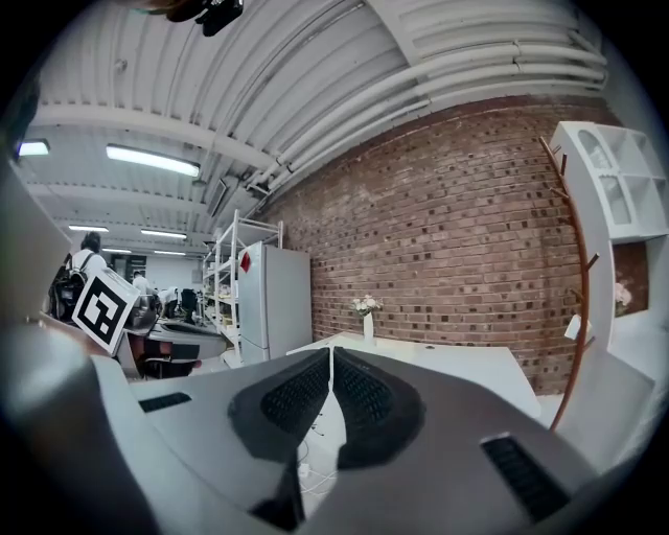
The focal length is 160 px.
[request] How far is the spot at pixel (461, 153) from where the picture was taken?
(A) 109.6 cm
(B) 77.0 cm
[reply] (B)
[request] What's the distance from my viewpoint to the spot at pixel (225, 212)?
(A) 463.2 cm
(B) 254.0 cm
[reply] (B)
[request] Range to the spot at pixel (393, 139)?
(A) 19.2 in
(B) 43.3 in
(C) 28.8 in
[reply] (B)
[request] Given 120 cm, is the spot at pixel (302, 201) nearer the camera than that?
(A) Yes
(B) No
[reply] (B)
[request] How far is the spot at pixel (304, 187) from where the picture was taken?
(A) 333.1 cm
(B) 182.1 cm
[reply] (B)
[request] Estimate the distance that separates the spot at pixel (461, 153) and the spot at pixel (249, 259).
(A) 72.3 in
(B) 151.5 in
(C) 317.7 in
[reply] (A)
